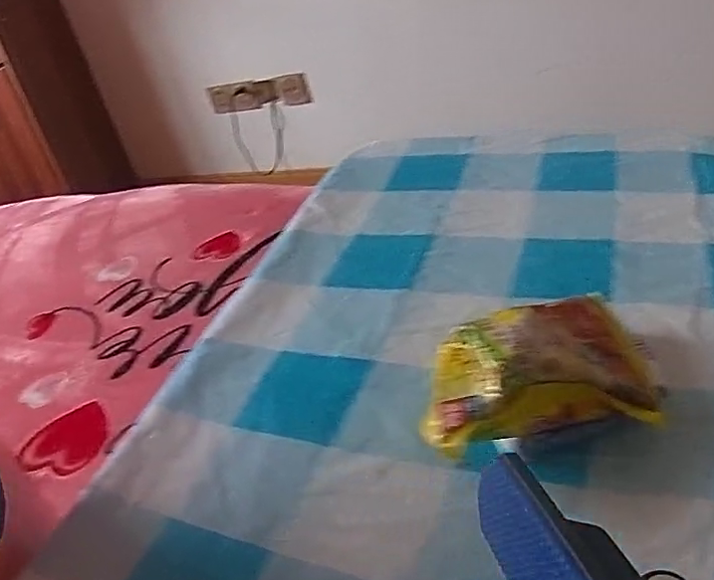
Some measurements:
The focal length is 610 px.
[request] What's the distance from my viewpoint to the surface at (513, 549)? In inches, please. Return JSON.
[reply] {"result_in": 4.0}
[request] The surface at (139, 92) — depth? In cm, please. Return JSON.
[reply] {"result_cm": 188.7}
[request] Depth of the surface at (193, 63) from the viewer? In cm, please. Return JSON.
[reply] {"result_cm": 173.2}
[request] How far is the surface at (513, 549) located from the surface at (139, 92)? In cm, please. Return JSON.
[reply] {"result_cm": 206.1}
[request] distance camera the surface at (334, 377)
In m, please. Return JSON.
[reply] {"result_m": 0.307}
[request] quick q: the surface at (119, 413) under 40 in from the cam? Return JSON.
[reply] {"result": true}
